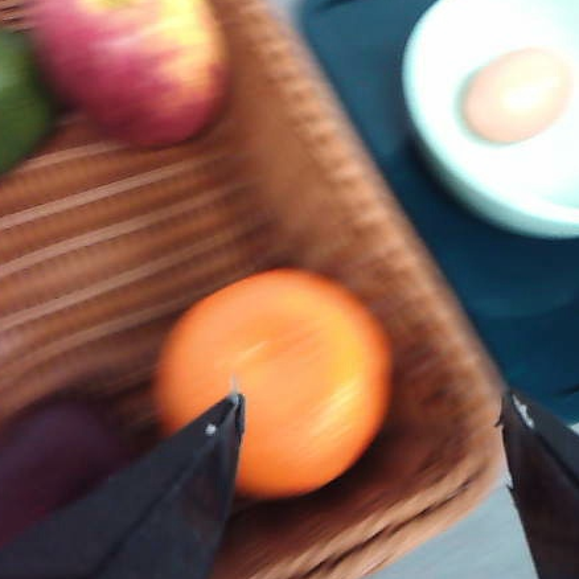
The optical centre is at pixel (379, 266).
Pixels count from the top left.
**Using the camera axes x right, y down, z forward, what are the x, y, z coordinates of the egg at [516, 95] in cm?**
(7.3, -9.1, 32.2)

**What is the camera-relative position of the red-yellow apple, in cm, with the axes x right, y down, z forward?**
(-9.5, -8.6, 22.9)

